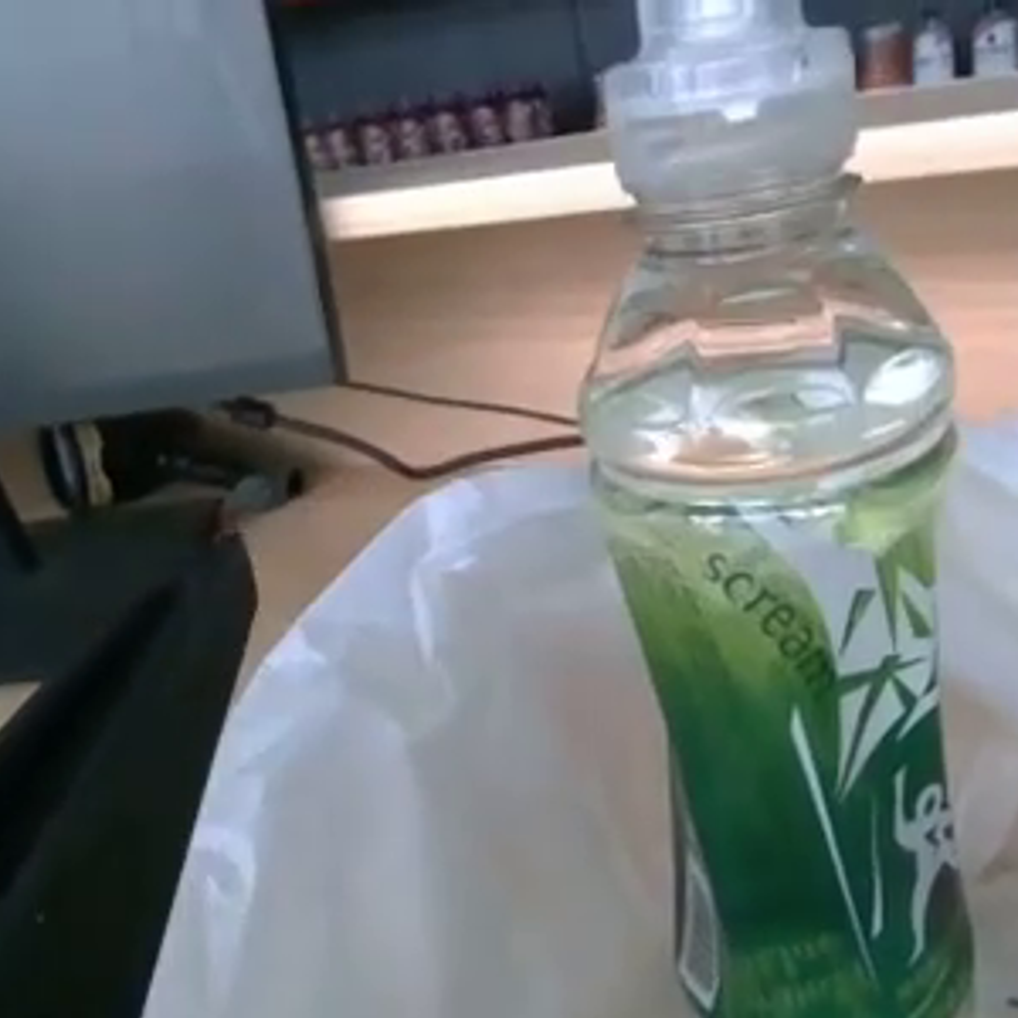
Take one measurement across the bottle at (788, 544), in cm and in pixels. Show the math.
True size ≈ 5.6 cm
Endpoints: (609, 551), (935, 540)
Size in pixels = sqrt((935 - 609)^2 + (551 - 540)^2) = 326 px
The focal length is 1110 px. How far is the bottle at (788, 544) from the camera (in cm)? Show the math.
Distance = focal length * true size / size in pixels = 1110 * 5.6 / 326 = 19.1 cm
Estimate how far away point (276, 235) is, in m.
0.486
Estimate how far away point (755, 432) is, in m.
0.171
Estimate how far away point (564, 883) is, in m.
0.245
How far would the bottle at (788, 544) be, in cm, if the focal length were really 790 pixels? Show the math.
Distance = focal length * true size / size in pixels = 790 * 5.6 / 326 = 13.6 cm
